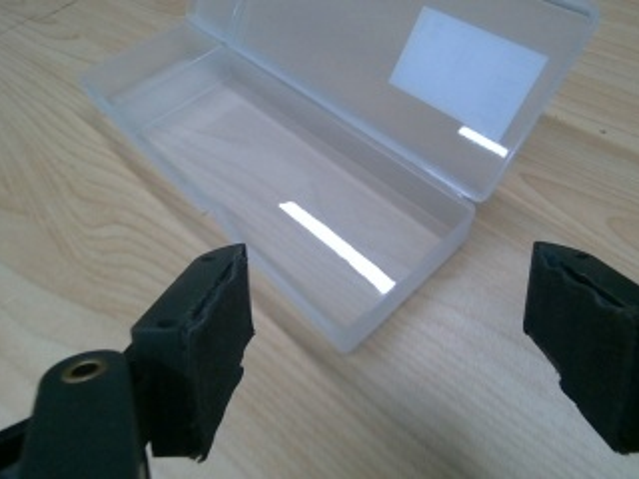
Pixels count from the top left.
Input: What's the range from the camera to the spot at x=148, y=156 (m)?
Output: Around 0.226 metres.
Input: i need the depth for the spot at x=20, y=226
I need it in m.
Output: The camera is 0.211 metres from the spot at x=20, y=226.
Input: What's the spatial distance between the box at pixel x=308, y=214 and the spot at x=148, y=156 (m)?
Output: The distance is about 0.094 metres.
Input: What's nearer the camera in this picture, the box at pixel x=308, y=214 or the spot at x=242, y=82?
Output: I'd say the box at pixel x=308, y=214.
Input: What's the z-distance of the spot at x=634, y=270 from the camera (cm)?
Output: Somewhere near 15.4 centimetres.
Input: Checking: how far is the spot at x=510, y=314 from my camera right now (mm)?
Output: 153 millimetres, roughly.
